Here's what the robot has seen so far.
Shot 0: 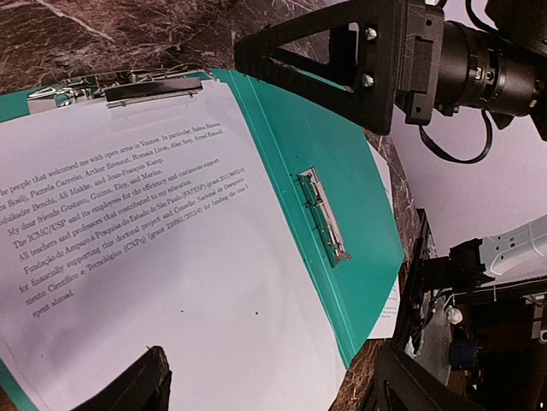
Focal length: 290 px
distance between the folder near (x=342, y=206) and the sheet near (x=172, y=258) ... 21.4 cm.
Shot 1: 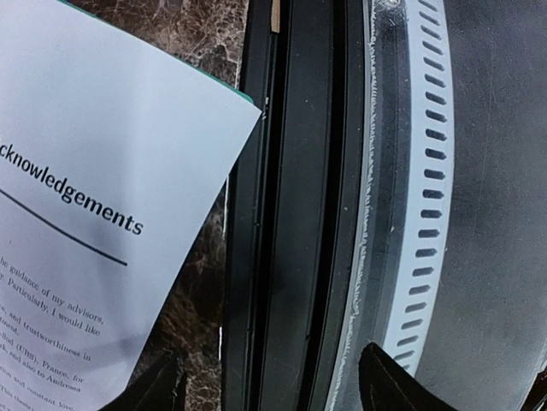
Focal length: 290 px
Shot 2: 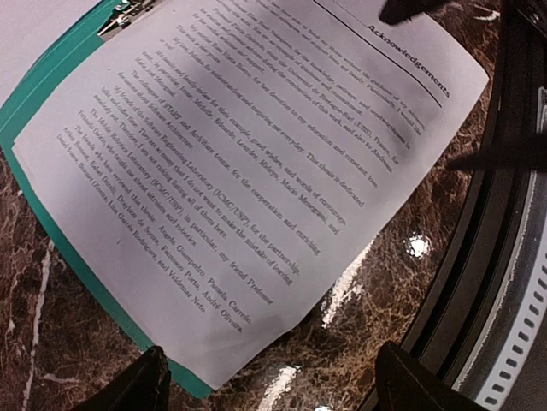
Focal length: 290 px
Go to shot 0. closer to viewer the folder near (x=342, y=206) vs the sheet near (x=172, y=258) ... The sheet.
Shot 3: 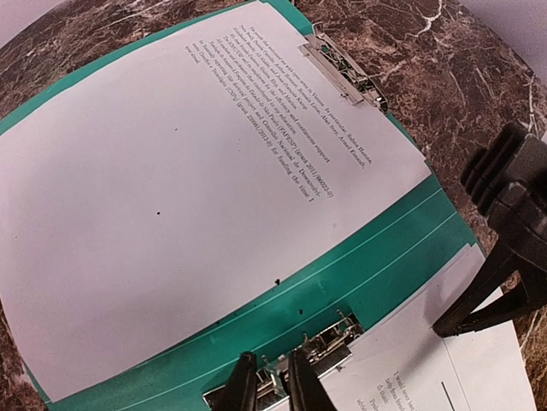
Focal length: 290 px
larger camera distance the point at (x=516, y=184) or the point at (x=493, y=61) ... The point at (x=493, y=61).
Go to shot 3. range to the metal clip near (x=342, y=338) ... 14.7 cm.
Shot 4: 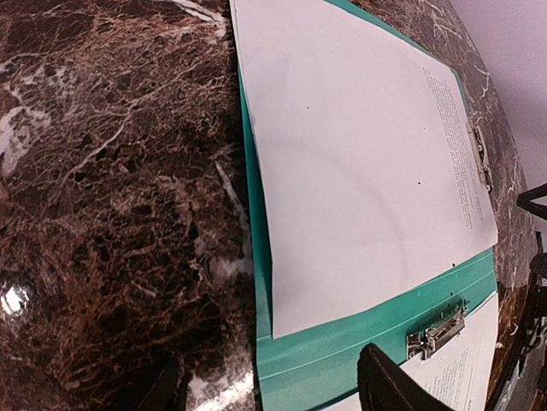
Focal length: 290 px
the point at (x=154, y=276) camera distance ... 10.7 cm.
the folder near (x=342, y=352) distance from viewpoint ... 14.2 cm.
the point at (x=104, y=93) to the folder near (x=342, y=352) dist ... 17.2 cm.
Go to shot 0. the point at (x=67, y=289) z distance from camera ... 11.5 cm.
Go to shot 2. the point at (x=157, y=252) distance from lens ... 14.5 cm.
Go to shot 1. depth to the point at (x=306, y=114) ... 12.0 cm.
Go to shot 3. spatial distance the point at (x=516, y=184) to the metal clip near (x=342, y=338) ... 12.6 cm.
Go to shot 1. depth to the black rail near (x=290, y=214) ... 12.2 cm.
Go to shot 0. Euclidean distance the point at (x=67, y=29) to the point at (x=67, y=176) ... 9.9 cm.
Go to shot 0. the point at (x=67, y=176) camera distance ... 12.5 cm.
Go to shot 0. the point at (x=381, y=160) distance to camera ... 48.0 cm.
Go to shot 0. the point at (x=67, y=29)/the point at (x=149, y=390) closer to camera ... The point at (x=149, y=390).
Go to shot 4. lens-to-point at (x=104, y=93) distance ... 10.5 cm.
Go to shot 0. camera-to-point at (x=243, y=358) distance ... 18.1 cm.
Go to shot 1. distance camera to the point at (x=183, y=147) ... 10.5 cm.
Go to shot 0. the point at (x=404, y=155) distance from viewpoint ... 64.2 cm.
